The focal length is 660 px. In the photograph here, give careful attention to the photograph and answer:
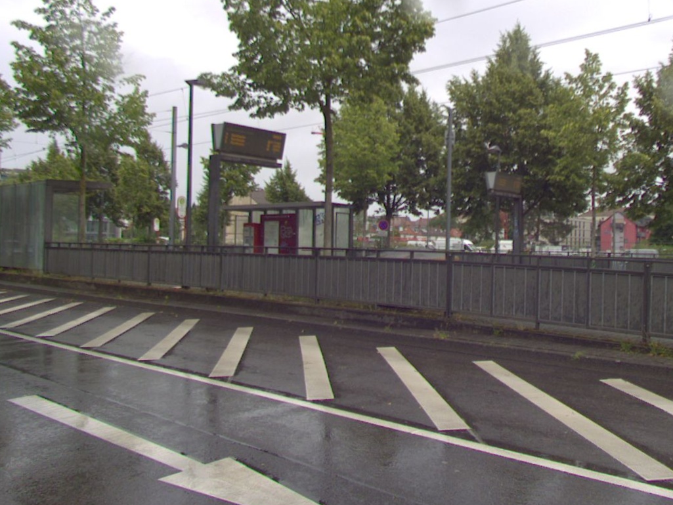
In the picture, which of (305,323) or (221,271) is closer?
(305,323)

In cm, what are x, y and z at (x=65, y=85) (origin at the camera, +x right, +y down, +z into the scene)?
(-692, -420, 1759)

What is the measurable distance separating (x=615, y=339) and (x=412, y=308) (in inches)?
125

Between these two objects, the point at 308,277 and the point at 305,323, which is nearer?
the point at 305,323

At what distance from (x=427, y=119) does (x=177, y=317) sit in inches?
1250

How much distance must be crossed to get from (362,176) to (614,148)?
11.2 meters

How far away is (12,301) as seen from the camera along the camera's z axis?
1709 cm

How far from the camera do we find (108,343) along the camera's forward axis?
996cm

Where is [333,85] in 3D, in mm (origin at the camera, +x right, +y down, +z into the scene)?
(-36, -2696, 10845)

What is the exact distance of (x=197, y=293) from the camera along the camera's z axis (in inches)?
553

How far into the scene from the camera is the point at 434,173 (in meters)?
39.4

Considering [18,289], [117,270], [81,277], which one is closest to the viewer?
[117,270]

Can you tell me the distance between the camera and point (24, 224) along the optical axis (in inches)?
833

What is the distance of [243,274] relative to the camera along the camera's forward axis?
12.8m

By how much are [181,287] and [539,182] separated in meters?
25.2

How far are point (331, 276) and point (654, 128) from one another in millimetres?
23315

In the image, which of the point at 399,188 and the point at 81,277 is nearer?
the point at 81,277

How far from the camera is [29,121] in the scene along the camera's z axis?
1783 cm

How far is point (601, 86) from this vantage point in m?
19.9

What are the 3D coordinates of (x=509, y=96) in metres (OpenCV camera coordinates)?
(8.83, -7.76, 32.47)

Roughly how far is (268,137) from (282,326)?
535 centimetres

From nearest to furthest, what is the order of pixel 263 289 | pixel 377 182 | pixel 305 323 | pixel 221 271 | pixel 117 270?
pixel 305 323, pixel 263 289, pixel 221 271, pixel 117 270, pixel 377 182

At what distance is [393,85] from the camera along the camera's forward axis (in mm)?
11137
